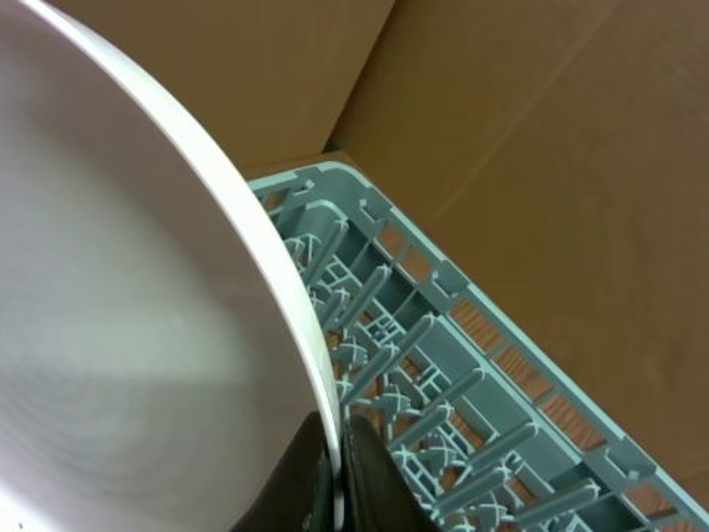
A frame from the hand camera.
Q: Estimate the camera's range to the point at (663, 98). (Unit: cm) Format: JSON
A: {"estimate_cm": 41.9}
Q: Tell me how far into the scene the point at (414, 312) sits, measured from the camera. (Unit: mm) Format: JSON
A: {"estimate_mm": 440}
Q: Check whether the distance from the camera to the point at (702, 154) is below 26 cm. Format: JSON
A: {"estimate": false}
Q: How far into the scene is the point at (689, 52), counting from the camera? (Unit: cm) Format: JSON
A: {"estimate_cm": 39.9}
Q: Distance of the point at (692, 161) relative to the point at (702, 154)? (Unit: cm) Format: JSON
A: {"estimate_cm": 0.9}
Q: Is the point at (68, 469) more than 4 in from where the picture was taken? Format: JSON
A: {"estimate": true}
